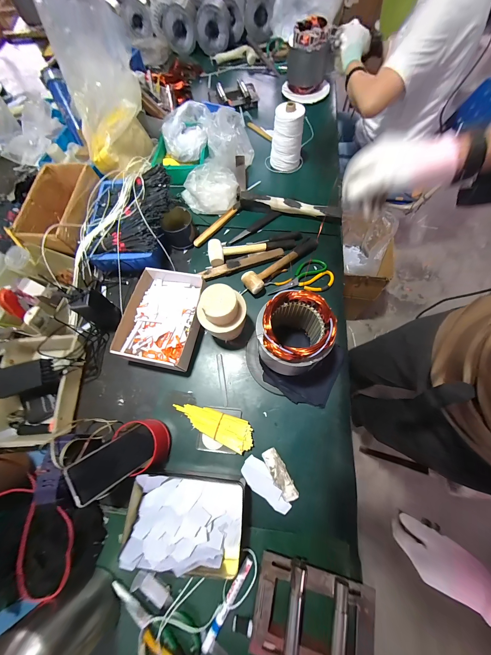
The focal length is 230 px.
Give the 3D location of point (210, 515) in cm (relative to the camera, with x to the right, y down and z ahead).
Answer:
(-6.9, 36.8, 44.6)

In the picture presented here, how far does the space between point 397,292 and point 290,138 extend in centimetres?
118.2

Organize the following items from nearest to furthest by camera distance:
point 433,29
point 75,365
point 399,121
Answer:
point 75,365 < point 433,29 < point 399,121

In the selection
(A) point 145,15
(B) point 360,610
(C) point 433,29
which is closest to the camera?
(B) point 360,610

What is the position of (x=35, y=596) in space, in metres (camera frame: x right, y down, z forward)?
(-0.370, 0.476, 0.402)

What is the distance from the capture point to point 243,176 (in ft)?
2.620

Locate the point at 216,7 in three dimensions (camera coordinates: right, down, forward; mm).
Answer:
(-139, -1516, 1078)

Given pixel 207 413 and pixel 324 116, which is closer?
pixel 207 413

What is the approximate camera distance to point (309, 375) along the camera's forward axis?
1.800ft

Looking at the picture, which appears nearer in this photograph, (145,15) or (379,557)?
(379,557)

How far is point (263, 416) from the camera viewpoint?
533 millimetres

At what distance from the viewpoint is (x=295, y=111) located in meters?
0.687

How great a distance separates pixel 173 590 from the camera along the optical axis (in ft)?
1.414

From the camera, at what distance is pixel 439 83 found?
0.803m

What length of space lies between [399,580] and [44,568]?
1.235 meters

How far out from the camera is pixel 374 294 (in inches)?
42.95

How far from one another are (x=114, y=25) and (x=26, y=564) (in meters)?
1.242

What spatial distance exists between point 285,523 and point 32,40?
8.910 ft

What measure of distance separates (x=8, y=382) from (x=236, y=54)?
5.477ft

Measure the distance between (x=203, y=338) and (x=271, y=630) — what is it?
55.9 cm

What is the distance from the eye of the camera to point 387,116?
2.889ft

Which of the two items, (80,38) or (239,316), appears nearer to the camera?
(239,316)

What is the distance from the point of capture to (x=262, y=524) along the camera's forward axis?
0.456 meters
